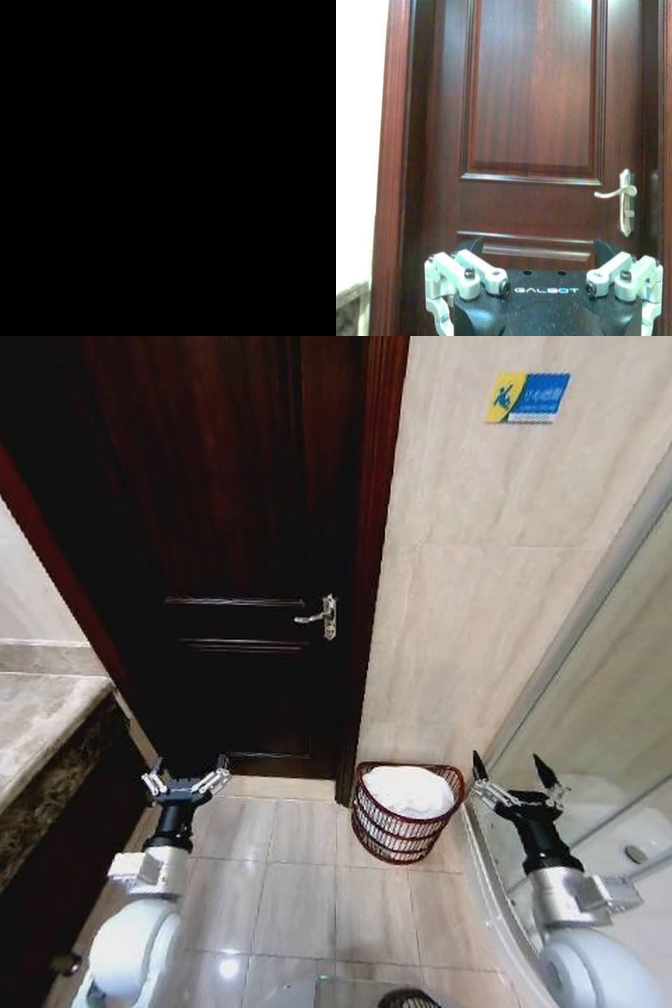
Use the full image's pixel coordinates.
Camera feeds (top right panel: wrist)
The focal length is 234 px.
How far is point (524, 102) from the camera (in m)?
0.745
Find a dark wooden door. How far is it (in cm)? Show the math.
Location: (535, 113)
Edges: (424, 163), (642, 163)
Size in the image = 642 - 424 = 218 px
True size ≈ 67.8 cm
Depth = focal length × true size / size in the image = 234 × 67.8 / 218 = 72.8 cm
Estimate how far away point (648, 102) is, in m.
0.682
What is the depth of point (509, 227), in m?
0.725
